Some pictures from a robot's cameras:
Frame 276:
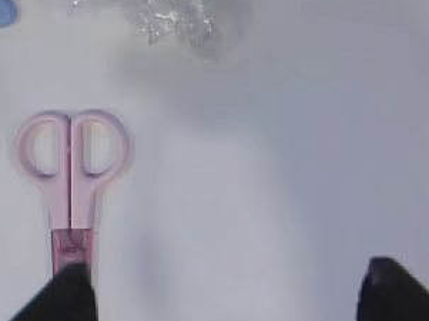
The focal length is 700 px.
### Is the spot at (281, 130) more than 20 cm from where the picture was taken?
yes

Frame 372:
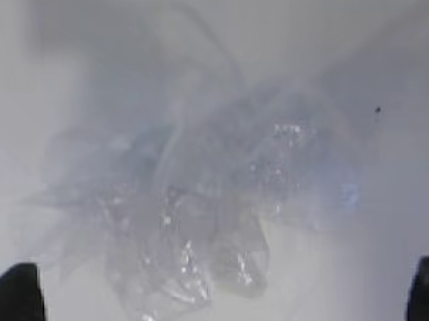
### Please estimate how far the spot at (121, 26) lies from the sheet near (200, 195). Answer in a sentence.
I'd say 5.6 cm.

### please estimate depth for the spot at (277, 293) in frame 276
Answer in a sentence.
Its depth is about 31.9 cm.

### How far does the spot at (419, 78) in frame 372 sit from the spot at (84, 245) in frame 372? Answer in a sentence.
They're about 11.2 cm apart.

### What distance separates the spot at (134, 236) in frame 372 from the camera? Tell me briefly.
Close to 21.6 cm.

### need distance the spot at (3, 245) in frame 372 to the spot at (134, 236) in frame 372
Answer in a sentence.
It comes to 4.2 cm.

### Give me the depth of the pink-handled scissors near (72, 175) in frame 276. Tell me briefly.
Close to 32.8 cm.

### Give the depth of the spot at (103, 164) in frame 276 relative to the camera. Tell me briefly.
Roughly 32.9 cm from the viewpoint.

